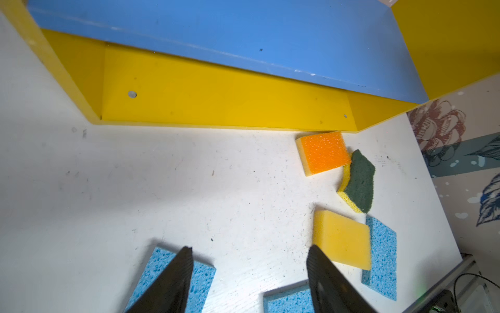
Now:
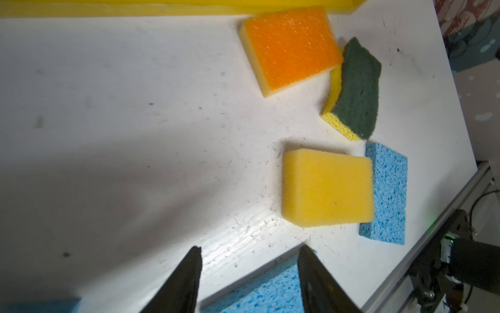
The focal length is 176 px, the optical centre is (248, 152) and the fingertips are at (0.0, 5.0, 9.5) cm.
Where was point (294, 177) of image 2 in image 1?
[321, 226]
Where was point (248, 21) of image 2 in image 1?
[302, 137]
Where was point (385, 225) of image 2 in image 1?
[380, 279]
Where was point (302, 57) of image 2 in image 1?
[328, 158]
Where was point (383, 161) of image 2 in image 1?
[378, 231]
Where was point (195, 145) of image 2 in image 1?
[270, 196]
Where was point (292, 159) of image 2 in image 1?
[320, 215]
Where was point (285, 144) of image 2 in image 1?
[315, 206]
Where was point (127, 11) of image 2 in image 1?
[251, 128]
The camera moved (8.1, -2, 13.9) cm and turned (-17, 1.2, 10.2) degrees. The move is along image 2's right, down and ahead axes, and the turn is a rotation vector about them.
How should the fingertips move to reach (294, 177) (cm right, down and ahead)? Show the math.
Same point in image 1: (321, 226)
Lens distortion: small
With the camera's turn undone = (321, 226) rotated by (17, -1.2, -10.2) degrees = (319, 157)
Shift in x = 319 - 294 = 25 px
Pixels from centre = 319 - 248 = 71 px
Depth = (focal length × move right - pixels from centre × move ahead) / shift = (176 × 8.1 - 71 × 13.9) / 25 = (1425.6 - 986.9) / 25 = 438.7 / 25 = 17.5 cm
Right of the camera ≈ 4.5 cm
Down from the camera ≈ 2.3 cm
Offset = (right, down, depth) - fingertips = (4.5, 2.3, 17.5) - (0.0, 5.0, 9.5) = (4.5, -2.7, 8.0) cm
Between the fingers? no
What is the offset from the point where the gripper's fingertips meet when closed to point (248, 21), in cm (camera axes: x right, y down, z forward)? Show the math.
Same point in image 1: (302, 137)
Lens distortion: small, but non-square pixels can throw off triangulation
Depth ≈ 17.0 cm
Right of the camera ≈ -0.1 cm
Down from the camera ≈ -11.9 cm
Offset = (right, down, depth) - fingertips = (-0.1, -11.9, 17.0) - (0.0, 5.0, 9.5) = (-0.1, -16.9, 7.5) cm
Between the fingers? no
